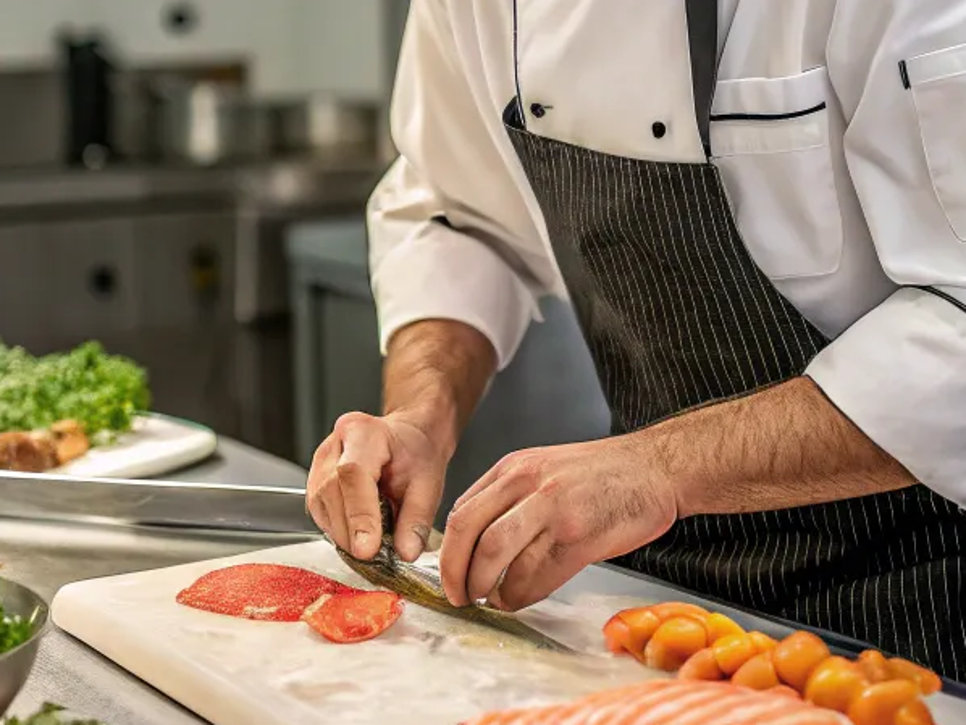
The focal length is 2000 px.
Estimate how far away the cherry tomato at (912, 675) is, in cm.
120.0
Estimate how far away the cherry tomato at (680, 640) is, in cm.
126.5
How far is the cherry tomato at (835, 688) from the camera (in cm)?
117.4
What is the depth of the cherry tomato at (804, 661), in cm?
120.3
